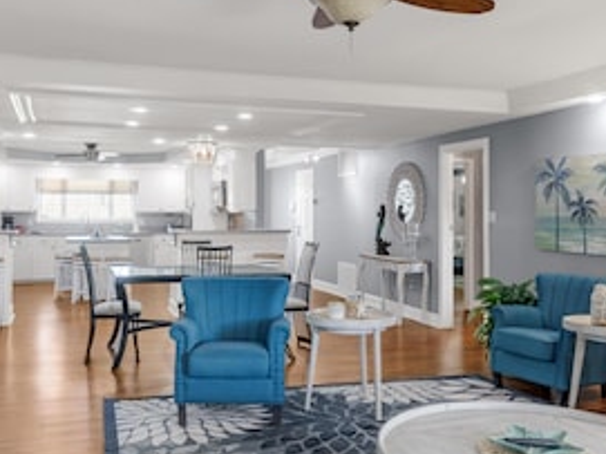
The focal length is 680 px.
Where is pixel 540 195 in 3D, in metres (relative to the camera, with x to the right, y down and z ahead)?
(2.07, -0.28, 6.02)

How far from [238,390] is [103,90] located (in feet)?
8.08

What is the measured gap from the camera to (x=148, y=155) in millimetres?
12641

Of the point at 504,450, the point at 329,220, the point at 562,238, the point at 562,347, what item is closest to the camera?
the point at 504,450

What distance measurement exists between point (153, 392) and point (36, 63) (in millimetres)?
2453

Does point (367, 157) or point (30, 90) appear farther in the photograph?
point (367, 157)

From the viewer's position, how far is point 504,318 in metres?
4.95

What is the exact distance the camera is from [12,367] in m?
5.44

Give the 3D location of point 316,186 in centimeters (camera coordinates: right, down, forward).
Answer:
(21, -68, 1127)

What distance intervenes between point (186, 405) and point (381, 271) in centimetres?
487

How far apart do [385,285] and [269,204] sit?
5614mm

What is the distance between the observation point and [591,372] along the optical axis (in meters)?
4.55

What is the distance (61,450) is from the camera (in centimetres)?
364

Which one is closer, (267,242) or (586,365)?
(586,365)

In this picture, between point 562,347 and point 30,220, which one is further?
point 30,220

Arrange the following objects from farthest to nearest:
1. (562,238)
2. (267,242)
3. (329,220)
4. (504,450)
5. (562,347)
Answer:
(329,220) → (267,242) → (562,238) → (562,347) → (504,450)

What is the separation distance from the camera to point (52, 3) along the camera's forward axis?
3.50 meters

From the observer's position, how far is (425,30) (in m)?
4.05

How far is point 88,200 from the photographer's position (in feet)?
41.0

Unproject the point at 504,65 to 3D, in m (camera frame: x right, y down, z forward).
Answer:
(1.48, -1.20, 5.03)

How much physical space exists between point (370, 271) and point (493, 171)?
111 inches

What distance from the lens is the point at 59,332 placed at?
703cm

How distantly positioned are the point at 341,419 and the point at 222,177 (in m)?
8.08
